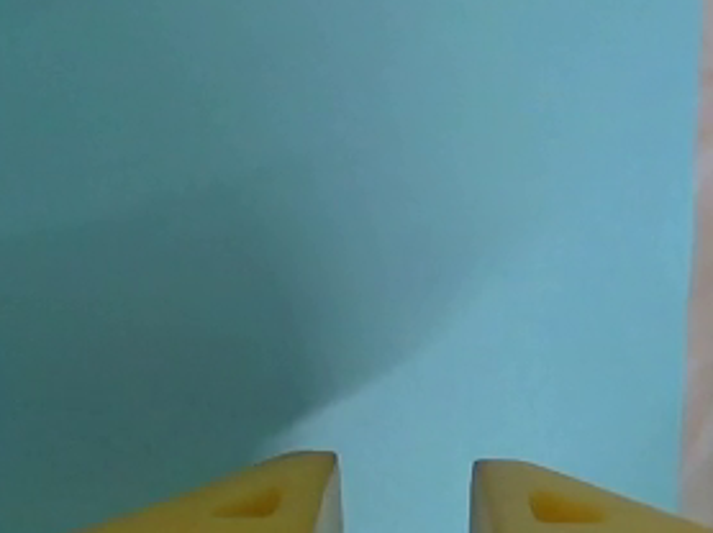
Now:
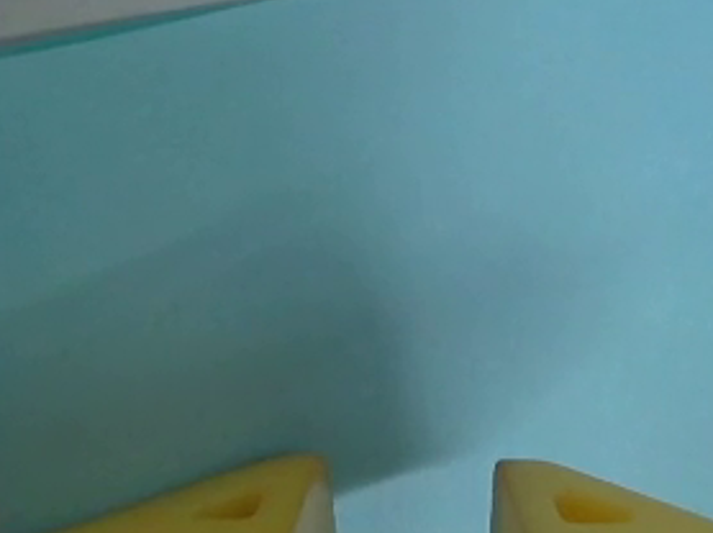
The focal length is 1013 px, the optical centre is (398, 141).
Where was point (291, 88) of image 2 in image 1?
[164, 71]
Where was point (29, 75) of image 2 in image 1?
out of view
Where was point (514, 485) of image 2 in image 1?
on the gripper
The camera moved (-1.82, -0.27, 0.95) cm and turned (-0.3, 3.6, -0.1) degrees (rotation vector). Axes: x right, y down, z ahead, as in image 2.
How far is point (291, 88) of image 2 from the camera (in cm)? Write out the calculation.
Same point in image 1: (164, 71)
Lens distortion: small
Without the rotation = (164, 71) rotated by (0.3, -3.6, 0.1) degrees = (96, 64)
Shift in x = 96 - 291 = -195 px
Pixels from centre = 96 - 398 = -302 px
Depth = (focal length * move right - pixels from centre * move ahead) / shift = (1013 * (-1.82) - (-302) * 0.95) / (-195) = (-1843.66 - (-286.9)) / (-195) = -1556.76 / (-195) = 8.0 cm
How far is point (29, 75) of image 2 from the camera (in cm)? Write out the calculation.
Same point in image 1: out of view, so can't triangulate
Estimated depth ~ 6.8 cm
